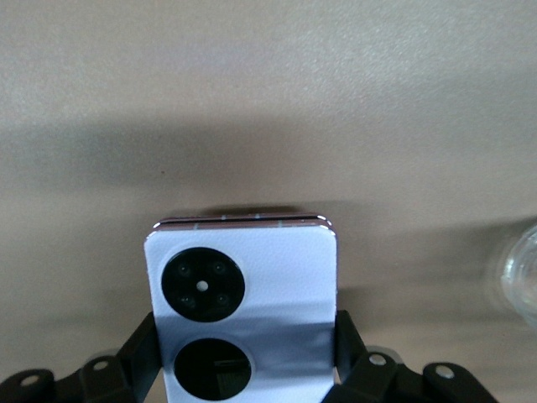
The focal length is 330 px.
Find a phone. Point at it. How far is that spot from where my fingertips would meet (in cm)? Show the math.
Where the fingertips would meet: pixel (249, 321), depth ~ 16.4 cm
Phone: pixel (243, 285), depth ~ 12.0 cm
Ahead = object depth - fingertip depth = 12.0 - 16.4 = -4.4 cm
Right of the fingertips ~ 0.1 cm
Down from the fingertips ~ -2.9 cm
Total distance = sqrt(ahead**2 + right**2 + down**2) = sqrt((-4.4)**2 + 0.1**2 + (-2.9)**2) = 5.3 cm
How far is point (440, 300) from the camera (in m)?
0.159
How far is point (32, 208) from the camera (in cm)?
14.8
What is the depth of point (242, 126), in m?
0.137
